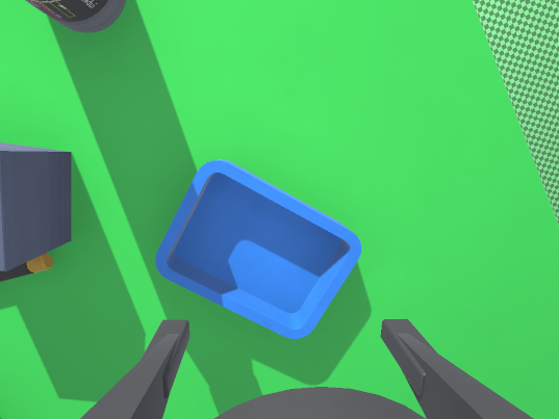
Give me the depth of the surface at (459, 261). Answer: about 0.208m
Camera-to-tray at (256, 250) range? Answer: about 0.193m
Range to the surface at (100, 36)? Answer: about 0.170m
